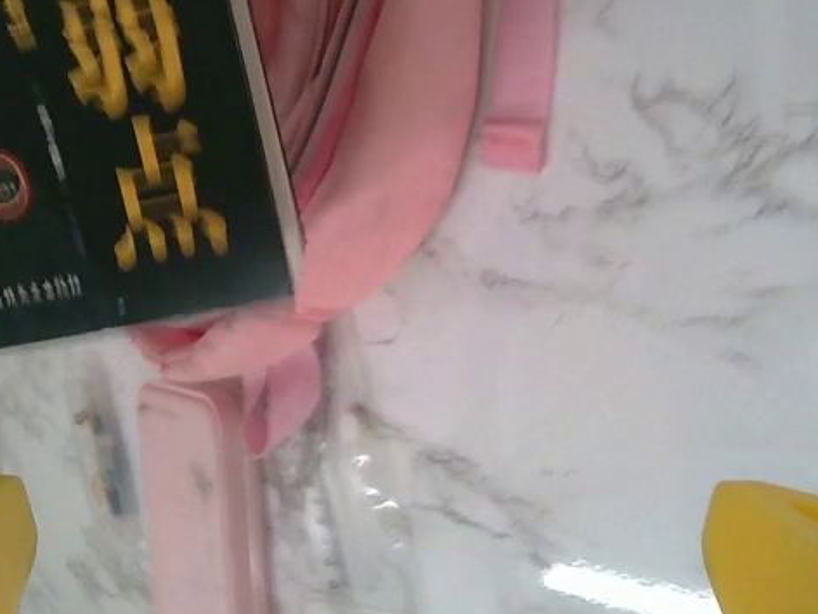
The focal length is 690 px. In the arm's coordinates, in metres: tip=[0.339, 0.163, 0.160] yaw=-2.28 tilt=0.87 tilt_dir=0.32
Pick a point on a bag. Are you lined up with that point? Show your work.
Bag: at (382, 89)
Going straight down, the gripper lands at: (733, 355)
Error right in the image ≈ -0.092 m
Error up in the image ≈ 0.082 m
Image right, in the arm's axes = (cos(yaw), sin(yaw)) = (cos(-2.28), sin(-2.28)) = (-0.651, -0.759)
Image up, in the arm's axes = (-sin(yaw), cos(yaw)) = (0.759, -0.651)
Move = error right × image right + error up × image up = -0.092 × (-0.651, -0.759) + 0.082 × (0.759, -0.651) = (0.122, 0.016) m
Goal = tip + move = (0.339, 0.163) + (0.122, 0.016) = (0.461, 0.179) m
Length of the move = √(0.122² + 0.016²) = 0.123 m
Lined up (within 0.02 m)? 0.123 ≥ 0.02, so no
